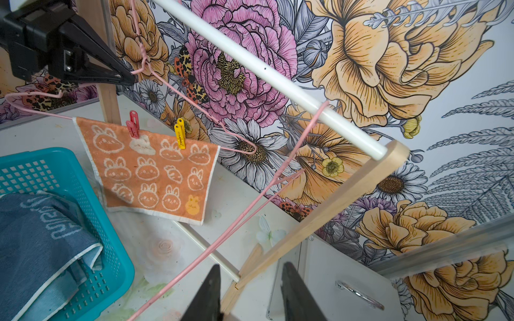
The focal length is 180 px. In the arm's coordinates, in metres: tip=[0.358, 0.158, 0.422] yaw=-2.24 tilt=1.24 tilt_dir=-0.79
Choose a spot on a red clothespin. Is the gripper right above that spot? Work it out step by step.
Red clothespin: at (132, 124)
Going straight down, the gripper lands: below the image
Gap right in the image ≈ -0.177 m
Gap up in the image ≈ 0.243 m
Image right, in the arm's axes = (cos(yaw), sin(yaw)) = (cos(-2.24), sin(-2.24)) = (-0.620, -0.784)
Image up, in the arm's axes = (-sin(yaw), cos(yaw)) = (0.784, -0.620)
Move = gap right × image right + gap up × image up = -0.177 × (-0.620, -0.784) + 0.243 × (0.784, -0.620) = (0.300, -0.012) m
Goal = tip + move = (0.358, 0.158) + (0.300, -0.012) = (0.658, 0.146) m
Length of the move = √(0.300² + (-0.012)²) = 0.300 m
Lined up (within 0.02 m)? 0.300 ≥ 0.02, so no
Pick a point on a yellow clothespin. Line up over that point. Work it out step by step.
Yellow clothespin: at (180, 133)
Going straight down, the gripper lands: below the image
Gap right in the image ≈ -0.094 m
Gap up in the image ≈ 0.240 m
Image right, in the arm's axes = (cos(yaw), sin(yaw)) = (cos(-2.24), sin(-2.24)) = (-0.620, -0.784)
Image up, in the arm's axes = (-sin(yaw), cos(yaw)) = (0.784, -0.620)
Move = gap right × image right + gap up × image up = -0.094 × (-0.620, -0.784) + 0.240 × (0.784, -0.620) = (0.246, -0.075) m
Goal = tip + move = (0.358, 0.158) + (0.246, -0.075) = (0.604, 0.083) m
Length of the move = √(0.246² + (-0.075)²) = 0.257 m
Lined up already (within 0.02 m)? 0.257 ≥ 0.02, so no
